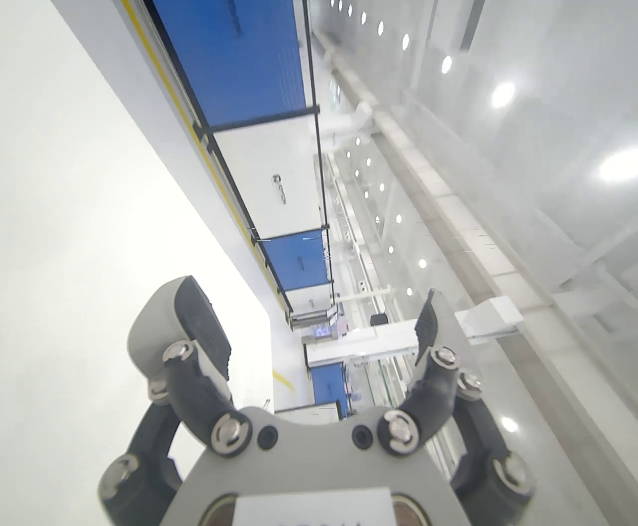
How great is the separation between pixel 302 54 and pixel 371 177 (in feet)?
18.173

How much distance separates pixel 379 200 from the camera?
21.546ft

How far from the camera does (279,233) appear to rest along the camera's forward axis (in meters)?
2.664

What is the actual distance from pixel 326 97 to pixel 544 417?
8.189m

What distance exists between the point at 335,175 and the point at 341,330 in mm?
5061

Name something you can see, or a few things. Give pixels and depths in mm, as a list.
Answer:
- white tabletop (76,198): 237 mm

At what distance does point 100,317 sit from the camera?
244mm

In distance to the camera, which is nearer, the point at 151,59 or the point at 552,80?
the point at 151,59

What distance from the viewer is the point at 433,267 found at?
15.393 ft

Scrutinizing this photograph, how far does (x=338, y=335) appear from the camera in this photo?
505.6 cm

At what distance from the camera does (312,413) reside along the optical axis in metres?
1.205

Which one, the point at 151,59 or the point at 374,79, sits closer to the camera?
the point at 151,59

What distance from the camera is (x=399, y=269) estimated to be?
5944 mm

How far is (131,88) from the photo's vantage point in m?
1.243

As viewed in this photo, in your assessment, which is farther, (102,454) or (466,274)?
(466,274)

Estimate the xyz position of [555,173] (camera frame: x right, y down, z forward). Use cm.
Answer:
(296.3, -129.0, 268.7)

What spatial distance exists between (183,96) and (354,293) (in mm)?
5405

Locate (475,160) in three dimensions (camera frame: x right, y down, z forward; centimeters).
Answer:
(268.2, -194.7, 371.6)
